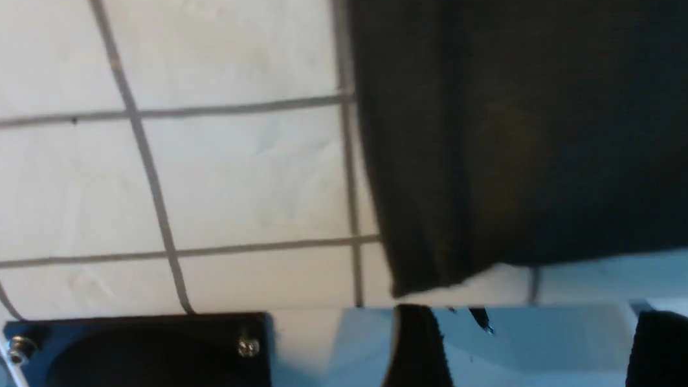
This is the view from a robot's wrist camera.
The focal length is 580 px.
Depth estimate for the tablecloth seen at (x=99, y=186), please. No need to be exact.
Roughly 15 cm.
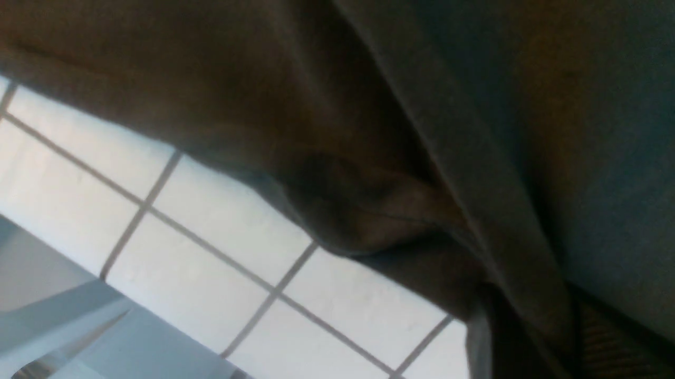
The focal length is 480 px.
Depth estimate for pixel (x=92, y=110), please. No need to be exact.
Roughly 14 cm.
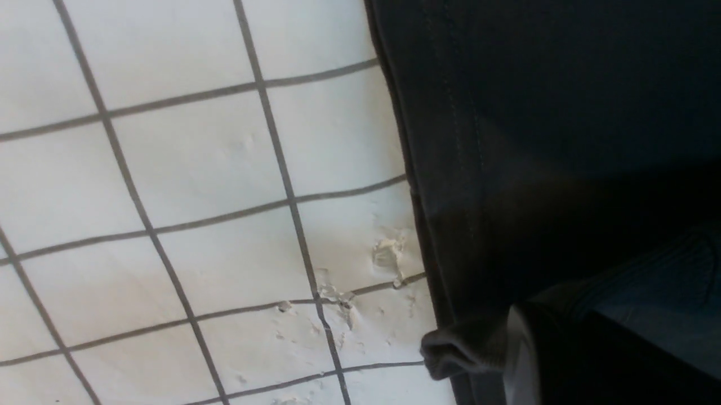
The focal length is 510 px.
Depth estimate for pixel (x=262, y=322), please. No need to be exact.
Roughly 19 cm.
